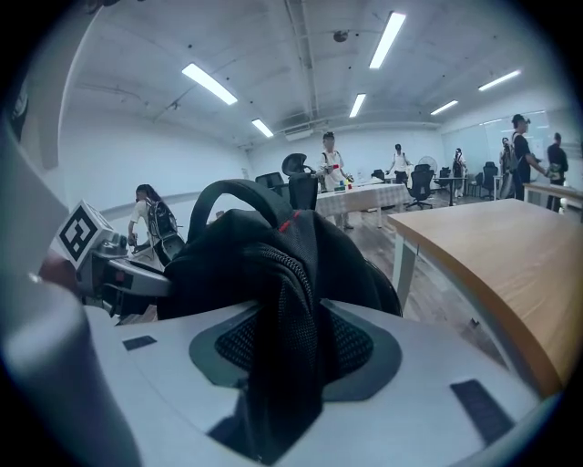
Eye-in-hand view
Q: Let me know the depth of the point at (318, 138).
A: Around 441.9 cm.
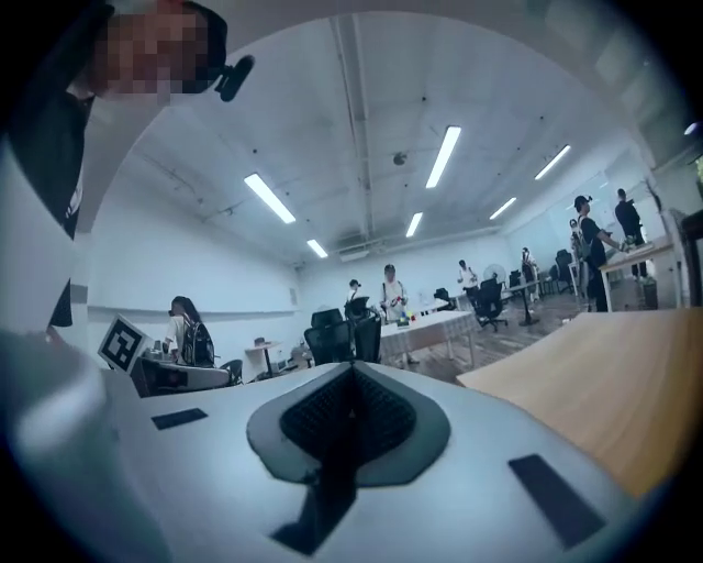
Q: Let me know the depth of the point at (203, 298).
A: Around 218.6 cm.
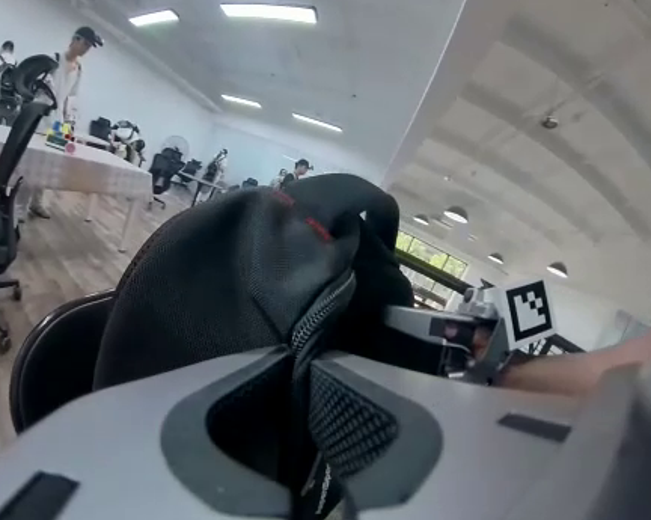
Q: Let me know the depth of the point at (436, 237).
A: Around 739.0 cm.
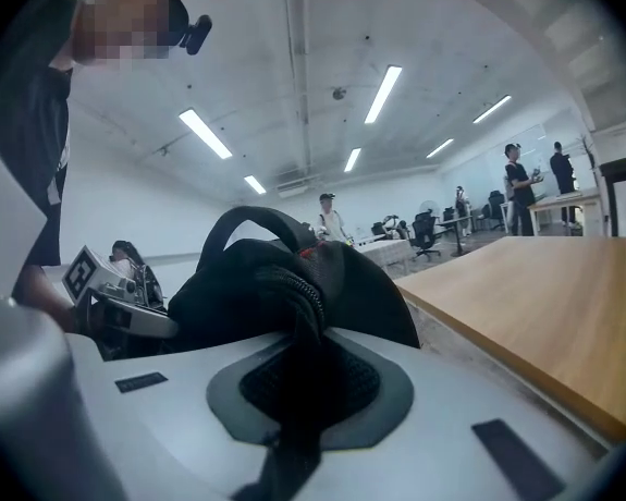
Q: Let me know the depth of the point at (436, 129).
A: Around 392.7 cm.
